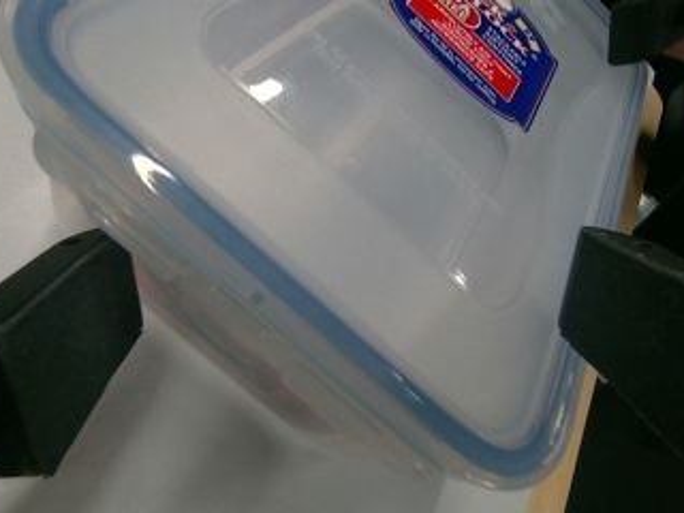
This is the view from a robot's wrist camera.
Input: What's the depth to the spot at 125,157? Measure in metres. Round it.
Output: About 0.07 metres from the camera.
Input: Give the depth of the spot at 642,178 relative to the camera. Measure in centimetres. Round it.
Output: Looks like 32 centimetres.
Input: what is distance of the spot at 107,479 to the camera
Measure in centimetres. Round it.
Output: The spot at 107,479 sits about 11 centimetres away.
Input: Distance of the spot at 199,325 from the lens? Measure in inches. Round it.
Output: It's about 5 inches away.
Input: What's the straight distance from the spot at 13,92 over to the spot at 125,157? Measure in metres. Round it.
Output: Close to 0.09 metres.
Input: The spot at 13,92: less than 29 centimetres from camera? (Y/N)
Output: Y
